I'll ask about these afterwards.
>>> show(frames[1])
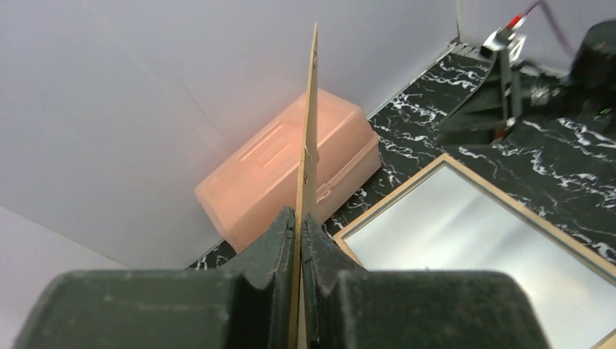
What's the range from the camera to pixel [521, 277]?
0.548 m

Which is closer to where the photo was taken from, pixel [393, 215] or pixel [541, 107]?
Pixel [541, 107]

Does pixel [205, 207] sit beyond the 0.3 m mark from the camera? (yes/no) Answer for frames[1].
Yes

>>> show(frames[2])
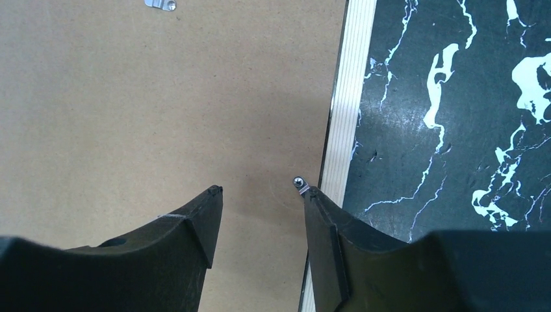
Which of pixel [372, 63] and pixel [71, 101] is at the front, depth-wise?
Pixel [372, 63]

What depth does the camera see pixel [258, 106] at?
0.190 m

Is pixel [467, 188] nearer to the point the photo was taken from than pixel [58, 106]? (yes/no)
Yes

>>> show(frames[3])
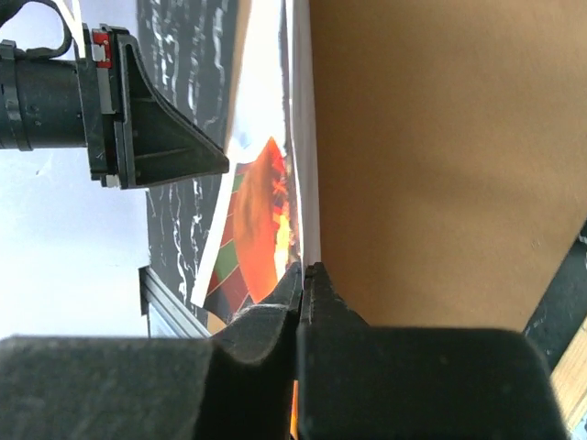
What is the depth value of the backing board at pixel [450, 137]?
0.216 m

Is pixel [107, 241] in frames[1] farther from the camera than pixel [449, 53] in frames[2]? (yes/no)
Yes

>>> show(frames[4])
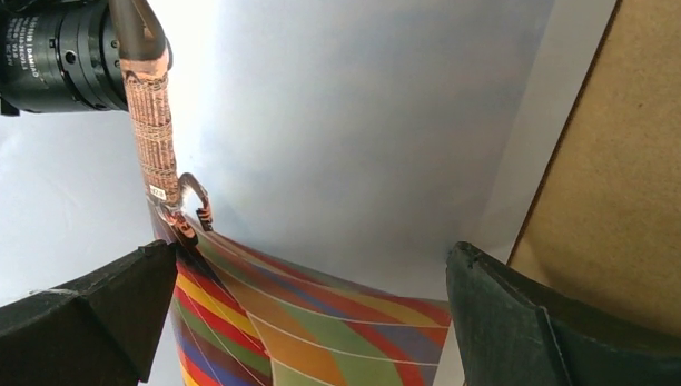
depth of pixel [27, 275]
0.493 m

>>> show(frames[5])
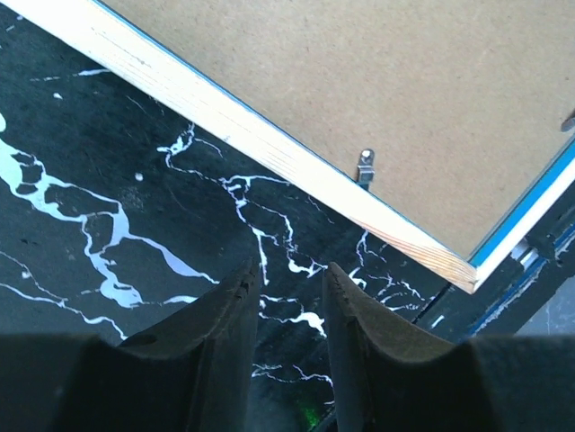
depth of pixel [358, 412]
0.072 m

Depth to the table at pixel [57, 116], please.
0.136 m

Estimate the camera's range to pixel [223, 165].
0.167 m

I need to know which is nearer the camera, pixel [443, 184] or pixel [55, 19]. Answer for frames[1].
Pixel [55, 19]

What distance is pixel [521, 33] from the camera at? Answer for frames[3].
0.180 m

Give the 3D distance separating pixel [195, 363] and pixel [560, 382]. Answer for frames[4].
0.140 m

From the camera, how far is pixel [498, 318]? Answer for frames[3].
0.209 m

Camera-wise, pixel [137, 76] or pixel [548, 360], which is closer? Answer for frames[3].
Pixel [548, 360]

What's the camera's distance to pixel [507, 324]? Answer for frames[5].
0.324 m

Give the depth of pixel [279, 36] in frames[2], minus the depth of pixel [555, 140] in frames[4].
0.045 m

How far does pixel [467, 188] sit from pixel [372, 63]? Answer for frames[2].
0.101 m

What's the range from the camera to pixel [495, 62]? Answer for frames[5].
0.177 m

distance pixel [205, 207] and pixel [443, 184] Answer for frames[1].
0.543 m

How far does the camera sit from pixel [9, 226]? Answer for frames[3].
0.532 m

